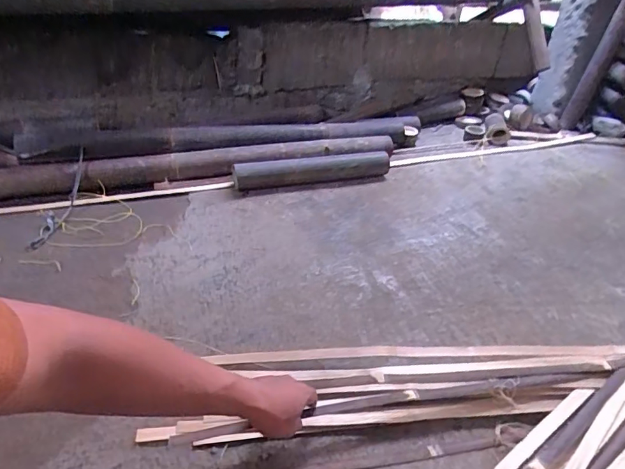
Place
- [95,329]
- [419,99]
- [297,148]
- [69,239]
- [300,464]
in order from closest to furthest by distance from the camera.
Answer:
[95,329]
[300,464]
[69,239]
[297,148]
[419,99]

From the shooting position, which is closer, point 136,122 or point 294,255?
point 294,255

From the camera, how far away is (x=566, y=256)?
1179 millimetres

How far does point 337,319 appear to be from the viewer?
3.009 ft

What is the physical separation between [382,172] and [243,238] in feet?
1.653

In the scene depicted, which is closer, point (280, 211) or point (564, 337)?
point (564, 337)

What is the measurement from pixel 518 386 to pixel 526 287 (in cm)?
35.0

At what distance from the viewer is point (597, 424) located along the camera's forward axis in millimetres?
723

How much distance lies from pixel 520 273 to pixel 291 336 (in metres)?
0.572

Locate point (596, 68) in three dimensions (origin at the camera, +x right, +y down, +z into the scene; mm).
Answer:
(1055, -617, 1781)

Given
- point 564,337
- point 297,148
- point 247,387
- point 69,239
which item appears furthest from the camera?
point 297,148

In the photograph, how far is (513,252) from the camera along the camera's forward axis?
1170mm

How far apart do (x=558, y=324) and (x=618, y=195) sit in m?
0.684

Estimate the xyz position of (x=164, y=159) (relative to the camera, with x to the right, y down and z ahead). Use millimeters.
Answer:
(-391, -198, 1269)

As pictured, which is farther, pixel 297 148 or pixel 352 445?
pixel 297 148

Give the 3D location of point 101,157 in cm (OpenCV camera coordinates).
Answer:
(-53.5, -19.5, 121.6)

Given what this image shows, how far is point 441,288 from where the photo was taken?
1.013 meters

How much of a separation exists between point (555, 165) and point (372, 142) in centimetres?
64.3

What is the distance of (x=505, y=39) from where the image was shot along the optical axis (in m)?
1.861

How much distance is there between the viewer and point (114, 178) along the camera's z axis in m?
1.226

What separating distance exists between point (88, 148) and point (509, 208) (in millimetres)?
1149

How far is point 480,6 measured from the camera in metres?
1.814

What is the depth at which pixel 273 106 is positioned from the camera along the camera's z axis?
1544 millimetres
